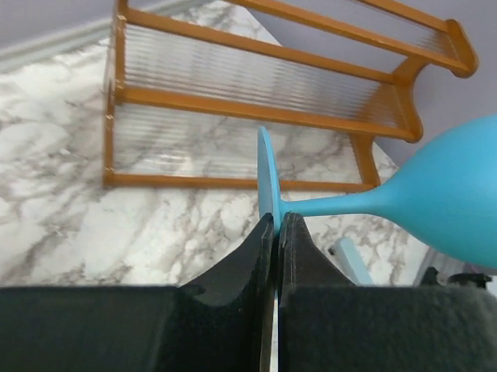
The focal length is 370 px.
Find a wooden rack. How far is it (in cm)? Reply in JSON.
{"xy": [384, 110], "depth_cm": 69.4}
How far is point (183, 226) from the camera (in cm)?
53.8
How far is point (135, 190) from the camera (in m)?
0.53
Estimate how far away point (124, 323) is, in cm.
3.2
